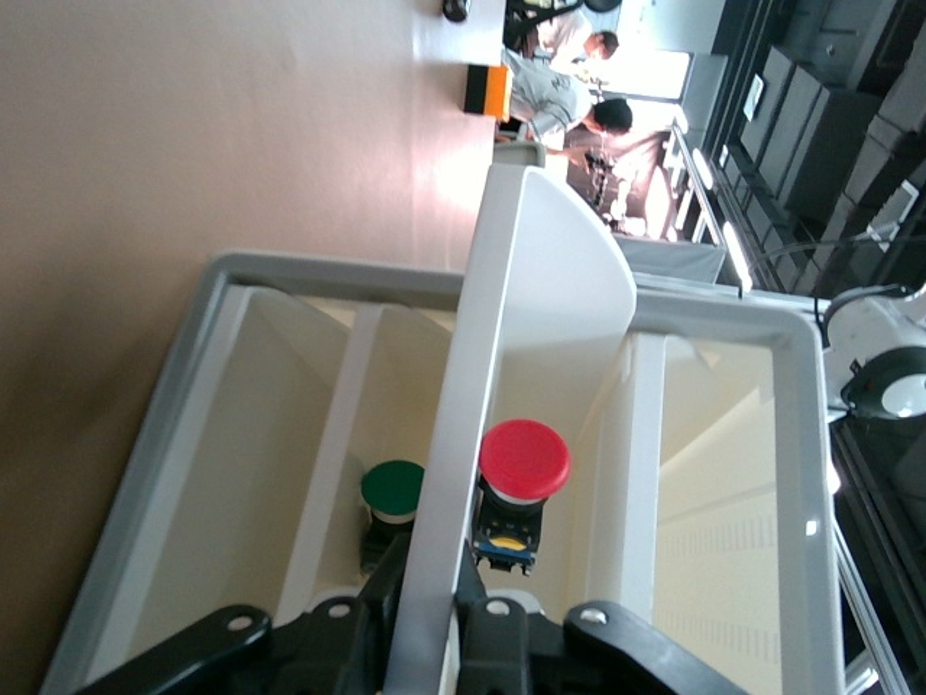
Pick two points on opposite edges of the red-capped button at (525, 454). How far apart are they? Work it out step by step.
True size: about 2.5 cm
Opposite edges: (525, 420), (525, 500)
Apparent size = 500 - 420 = 80 px
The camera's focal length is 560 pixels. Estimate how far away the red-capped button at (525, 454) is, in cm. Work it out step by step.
Distance from the camera = focal length * true size / apparent size = 560 * 2.5 / 80 = 17.5 cm
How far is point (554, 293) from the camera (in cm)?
23.2
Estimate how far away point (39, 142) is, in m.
0.18
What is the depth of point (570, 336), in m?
0.25
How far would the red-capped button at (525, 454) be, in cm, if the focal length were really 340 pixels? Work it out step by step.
Distance from the camera = focal length * true size / apparent size = 340 * 2.5 / 80 = 10.6 cm
